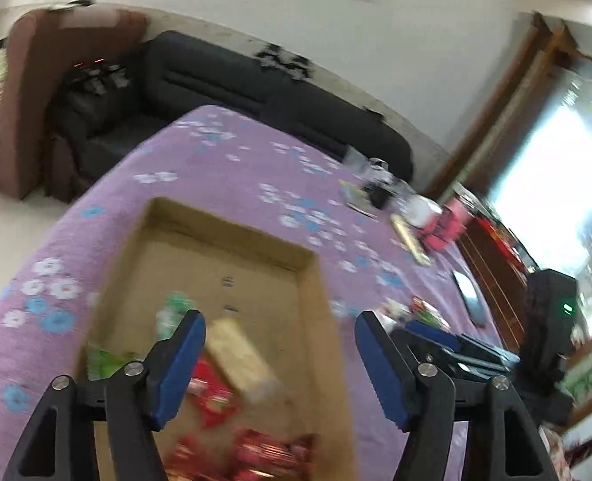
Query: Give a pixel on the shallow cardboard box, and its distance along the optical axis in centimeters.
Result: (310,291), 32cm
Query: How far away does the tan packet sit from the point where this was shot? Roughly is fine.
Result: 21cm
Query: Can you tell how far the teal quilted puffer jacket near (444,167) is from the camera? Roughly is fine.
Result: The camera can't see the teal quilted puffer jacket from here.
